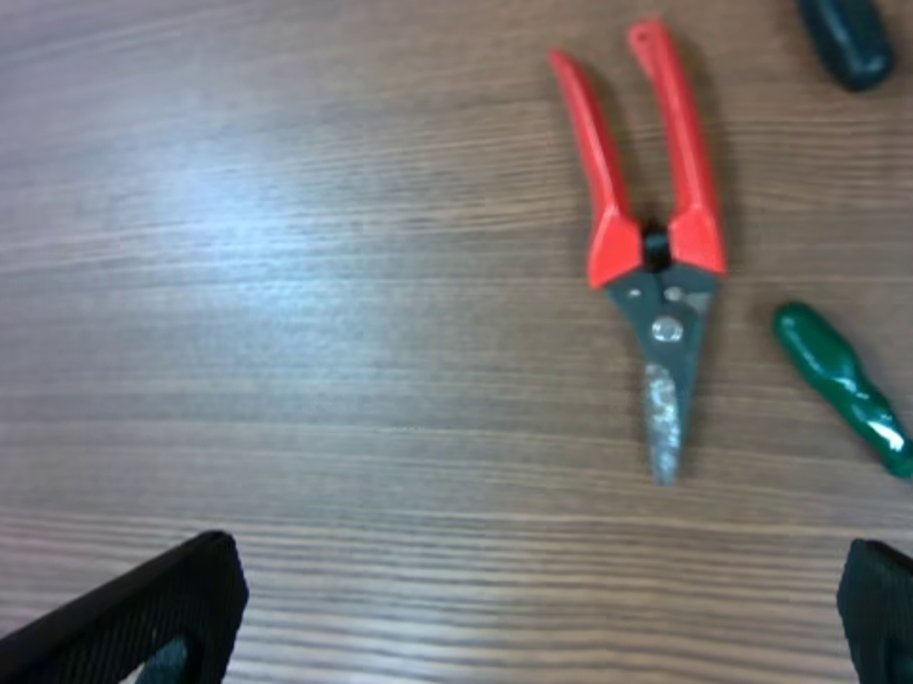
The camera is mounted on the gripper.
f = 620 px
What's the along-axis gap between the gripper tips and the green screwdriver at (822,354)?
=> 12.1 centimetres
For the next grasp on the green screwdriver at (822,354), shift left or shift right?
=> Right
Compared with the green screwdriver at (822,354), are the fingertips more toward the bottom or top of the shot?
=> Bottom
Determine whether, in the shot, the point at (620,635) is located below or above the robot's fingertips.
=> Below
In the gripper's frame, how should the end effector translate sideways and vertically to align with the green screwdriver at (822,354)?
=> 9.7 centimetres to the right / 2.2 centimetres down
